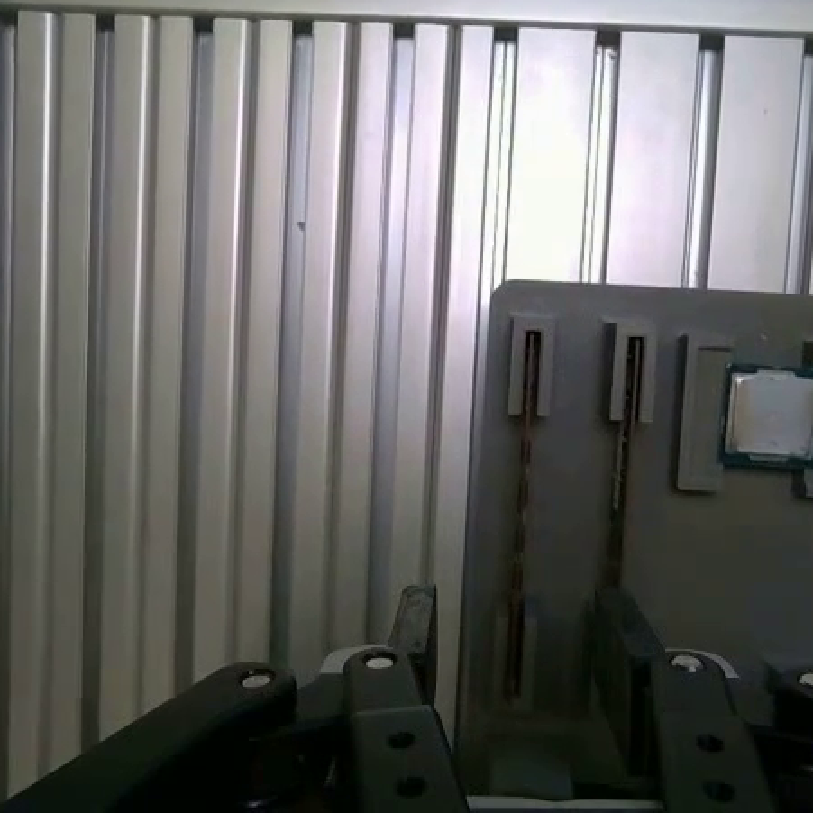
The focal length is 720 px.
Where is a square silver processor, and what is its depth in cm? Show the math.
Location: (772, 426)
Edges: (769, 460), (776, 370)
Span in the image = sqrt((776 - 769)**2 + (460 - 370)**2) = 90 px
Actual span ~ 3.3 cm
Depth = focal length * actual span / span in the image = 720 * 3.3 / 90 = 26.4 cm
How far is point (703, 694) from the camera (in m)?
0.099
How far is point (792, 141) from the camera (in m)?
0.268
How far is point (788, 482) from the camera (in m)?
0.269
